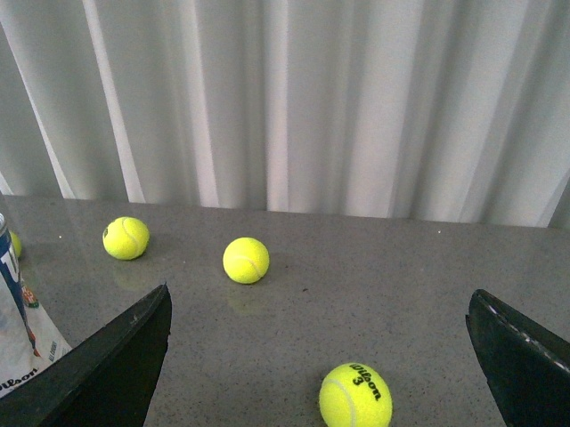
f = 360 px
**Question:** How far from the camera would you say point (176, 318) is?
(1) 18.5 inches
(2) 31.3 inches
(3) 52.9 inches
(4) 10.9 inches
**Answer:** (1)

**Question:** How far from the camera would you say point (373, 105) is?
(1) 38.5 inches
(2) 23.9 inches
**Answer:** (2)

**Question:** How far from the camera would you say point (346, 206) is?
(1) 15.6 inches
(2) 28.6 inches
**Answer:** (2)

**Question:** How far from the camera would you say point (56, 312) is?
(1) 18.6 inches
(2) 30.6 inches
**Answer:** (1)

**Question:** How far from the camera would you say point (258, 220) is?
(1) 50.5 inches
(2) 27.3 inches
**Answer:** (2)

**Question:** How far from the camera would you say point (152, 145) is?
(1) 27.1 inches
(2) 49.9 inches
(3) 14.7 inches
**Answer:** (1)

